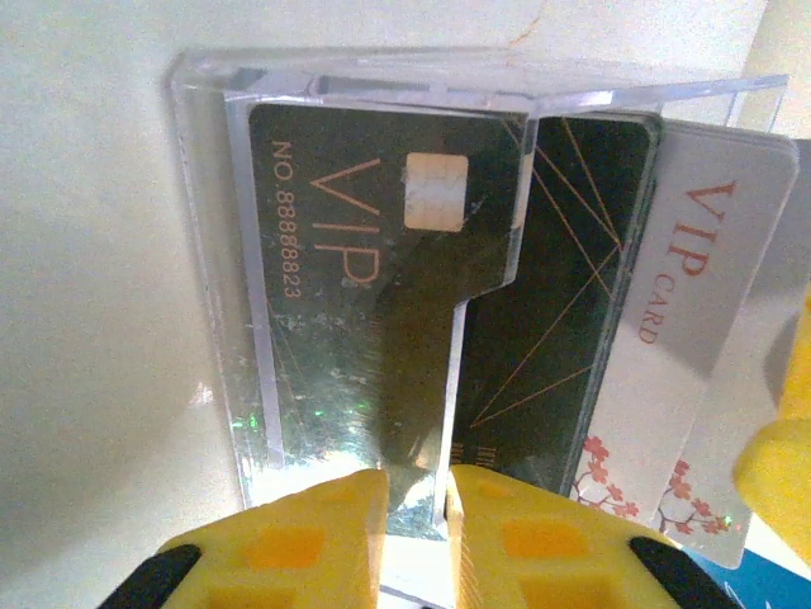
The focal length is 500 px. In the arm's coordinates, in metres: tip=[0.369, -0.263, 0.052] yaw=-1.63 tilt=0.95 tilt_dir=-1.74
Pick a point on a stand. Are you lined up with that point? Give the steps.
Stand: pixel (204, 254)
Where the gripper would land if it went straight down: (412, 488)
Gap right in the picture ≈ -0.012 m
Gap up in the picture ≈ 0.044 m
Picture right, in the arm's axes = (cos(yaw), sin(yaw)) = (cos(-1.63), sin(-1.63)) = (-0.059, -0.998)
Picture up, in the arm's axes = (-sin(yaw), cos(yaw)) = (0.998, -0.059)
Move = gap right × picture right + gap up × picture up = -0.012 × (-0.059, -0.998) + 0.044 × (0.998, -0.059) = (0.045, 0.009) m
Goal = tip + move = (0.369, -0.263) + (0.045, 0.009) = (0.414, -0.254) m
Distance to move = √(0.045² + 0.009²) = 0.046 m
Lined up (within 0.02 m)? 0.046 ≥ 0.02, so no
